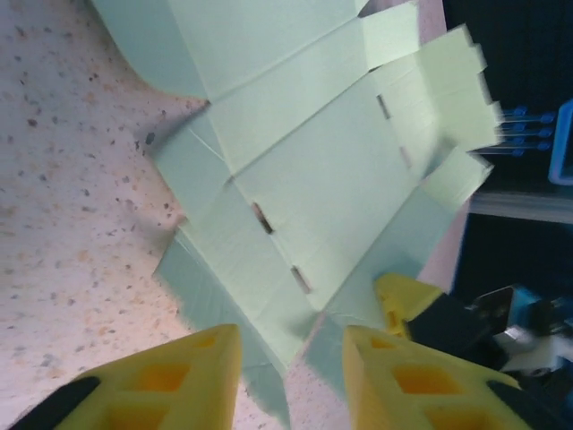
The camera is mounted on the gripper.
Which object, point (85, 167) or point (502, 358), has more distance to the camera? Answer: point (502, 358)
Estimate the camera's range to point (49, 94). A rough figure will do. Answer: 113 mm
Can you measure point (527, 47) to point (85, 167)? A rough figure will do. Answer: 589 mm
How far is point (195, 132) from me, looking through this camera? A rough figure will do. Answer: 160 mm
